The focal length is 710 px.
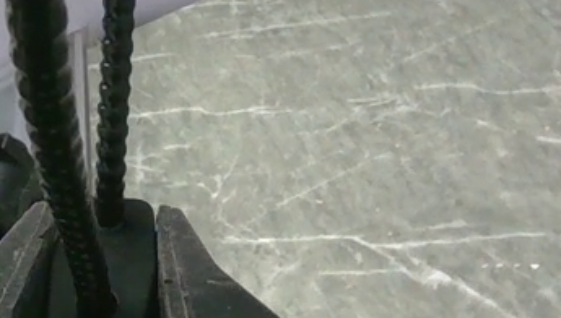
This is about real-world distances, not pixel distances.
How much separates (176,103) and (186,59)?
0.188 feet

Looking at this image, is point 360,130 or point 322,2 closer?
point 360,130

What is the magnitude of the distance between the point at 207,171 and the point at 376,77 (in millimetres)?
168

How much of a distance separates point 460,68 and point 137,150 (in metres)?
0.296

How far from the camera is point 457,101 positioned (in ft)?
1.959

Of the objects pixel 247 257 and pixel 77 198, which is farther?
pixel 247 257

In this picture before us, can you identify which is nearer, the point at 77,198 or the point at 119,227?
the point at 77,198

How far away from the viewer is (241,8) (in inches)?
29.28

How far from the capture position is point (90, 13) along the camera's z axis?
787mm

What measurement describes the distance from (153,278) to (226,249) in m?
0.466

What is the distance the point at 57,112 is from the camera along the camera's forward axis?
0.280 feet

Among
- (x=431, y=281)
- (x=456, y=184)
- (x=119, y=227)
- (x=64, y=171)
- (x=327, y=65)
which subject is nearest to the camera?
(x=64, y=171)

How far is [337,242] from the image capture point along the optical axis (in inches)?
21.91

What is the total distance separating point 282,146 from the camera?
62.4 cm

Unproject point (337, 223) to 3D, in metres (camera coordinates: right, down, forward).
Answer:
(0.041, 0.049, 0.566)

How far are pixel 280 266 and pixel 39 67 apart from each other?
491 millimetres

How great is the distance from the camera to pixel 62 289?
117 millimetres

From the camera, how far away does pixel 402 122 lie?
60.2 cm

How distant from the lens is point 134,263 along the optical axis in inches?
4.80

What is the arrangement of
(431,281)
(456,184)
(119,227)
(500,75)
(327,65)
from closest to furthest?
(119,227), (431,281), (456,184), (500,75), (327,65)

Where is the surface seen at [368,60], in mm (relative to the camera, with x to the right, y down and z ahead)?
(74, -87, 649)

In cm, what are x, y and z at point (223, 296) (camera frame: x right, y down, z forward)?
(-0.8, 1.8, 9.4)

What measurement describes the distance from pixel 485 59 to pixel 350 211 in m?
0.170
